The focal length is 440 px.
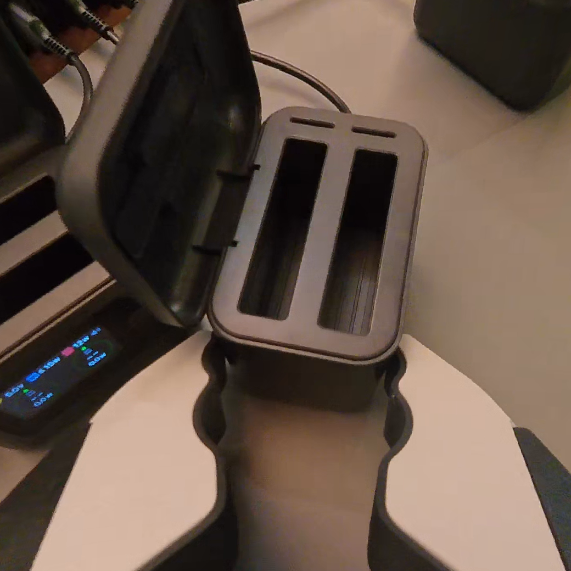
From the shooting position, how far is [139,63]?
88 mm

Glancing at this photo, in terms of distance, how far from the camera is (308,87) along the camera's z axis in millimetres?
218

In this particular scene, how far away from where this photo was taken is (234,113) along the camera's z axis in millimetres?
137

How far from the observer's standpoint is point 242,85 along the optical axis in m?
0.136

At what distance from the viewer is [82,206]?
77mm

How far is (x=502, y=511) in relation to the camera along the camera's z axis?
0.215ft

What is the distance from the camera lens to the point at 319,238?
11.6cm

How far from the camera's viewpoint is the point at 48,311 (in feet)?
0.356

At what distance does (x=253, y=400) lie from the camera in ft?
0.473
